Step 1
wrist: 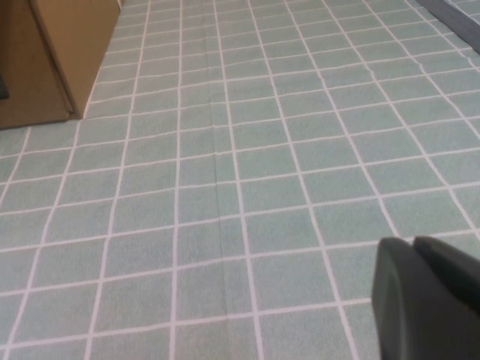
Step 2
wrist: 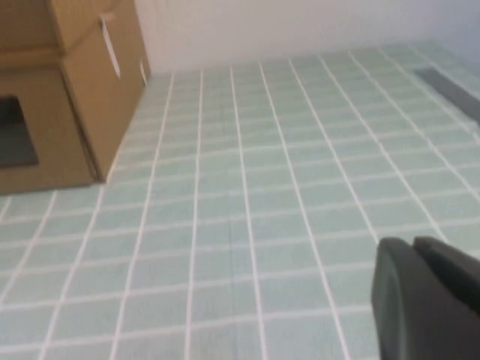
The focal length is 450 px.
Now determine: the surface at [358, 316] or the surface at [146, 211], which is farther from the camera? The surface at [146, 211]
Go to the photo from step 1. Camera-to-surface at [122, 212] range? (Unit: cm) 33.4 cm
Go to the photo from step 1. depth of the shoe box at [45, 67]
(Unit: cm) 40.8 cm
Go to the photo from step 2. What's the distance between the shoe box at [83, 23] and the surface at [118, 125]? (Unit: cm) 12.6 cm
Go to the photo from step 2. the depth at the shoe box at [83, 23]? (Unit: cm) 45.4 cm
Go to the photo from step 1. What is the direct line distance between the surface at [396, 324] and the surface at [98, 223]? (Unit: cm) 30.2 cm
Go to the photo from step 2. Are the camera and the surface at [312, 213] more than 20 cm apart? Yes
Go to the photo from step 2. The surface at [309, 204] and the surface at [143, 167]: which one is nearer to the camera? The surface at [309, 204]
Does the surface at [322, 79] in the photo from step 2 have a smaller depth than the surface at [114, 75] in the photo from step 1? No
